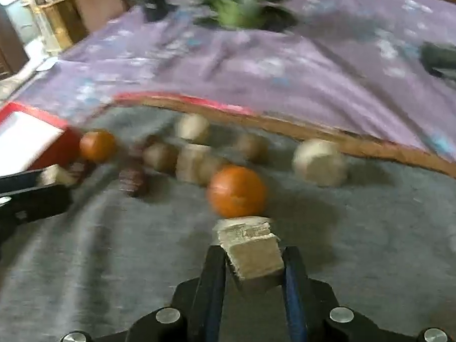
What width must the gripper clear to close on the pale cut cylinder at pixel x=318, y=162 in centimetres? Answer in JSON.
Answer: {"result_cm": 3.5}
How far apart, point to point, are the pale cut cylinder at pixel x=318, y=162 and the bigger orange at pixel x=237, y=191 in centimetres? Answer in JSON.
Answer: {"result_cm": 5.7}
